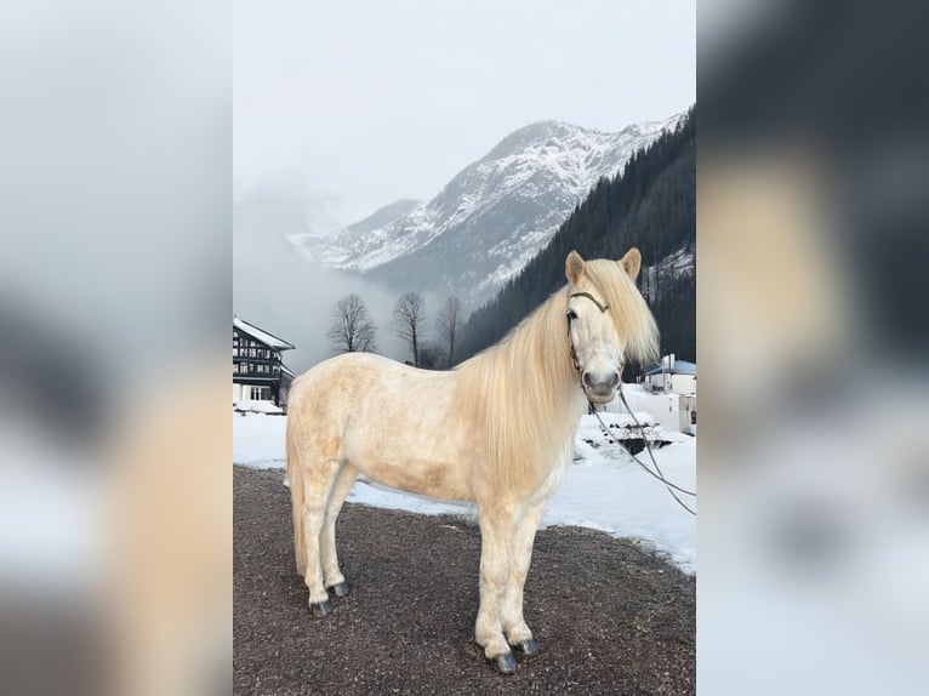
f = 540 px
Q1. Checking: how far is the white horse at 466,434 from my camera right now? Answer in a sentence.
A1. The distance from the camera to the white horse at 466,434 comes out to 239 centimetres.

